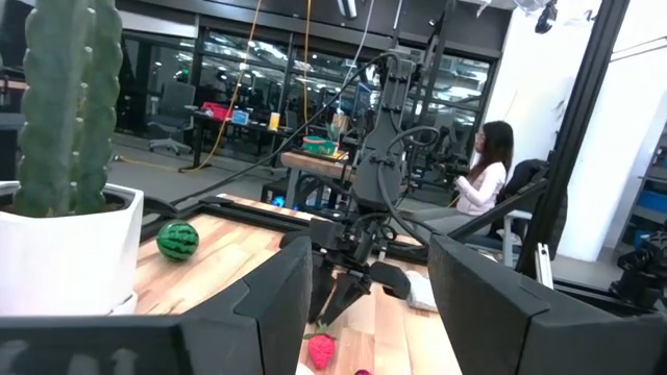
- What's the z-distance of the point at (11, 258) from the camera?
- 27.8 cm
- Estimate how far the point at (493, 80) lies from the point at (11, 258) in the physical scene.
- 481.7 cm
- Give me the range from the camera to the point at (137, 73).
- 484.0 cm
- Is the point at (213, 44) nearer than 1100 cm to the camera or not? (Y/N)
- Y
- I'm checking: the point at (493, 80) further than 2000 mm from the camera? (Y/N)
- Y
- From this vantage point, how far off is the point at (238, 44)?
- 460.1 cm
